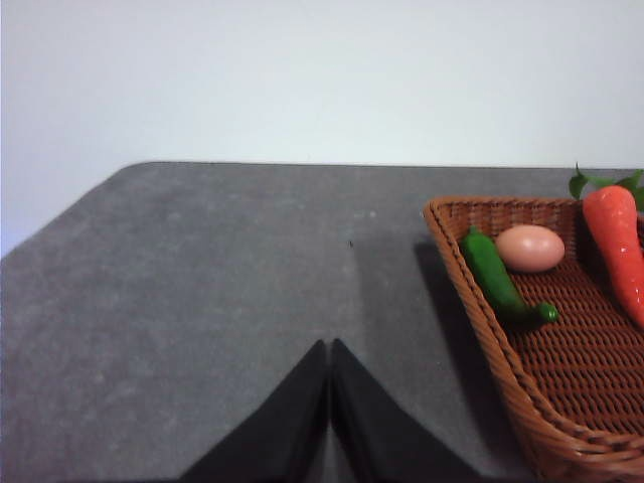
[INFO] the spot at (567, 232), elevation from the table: 35mm
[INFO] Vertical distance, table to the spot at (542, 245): 45mm
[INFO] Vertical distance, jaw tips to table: 143mm
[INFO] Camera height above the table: 226mm
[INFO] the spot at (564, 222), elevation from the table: 43mm
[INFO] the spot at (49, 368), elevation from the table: 0mm
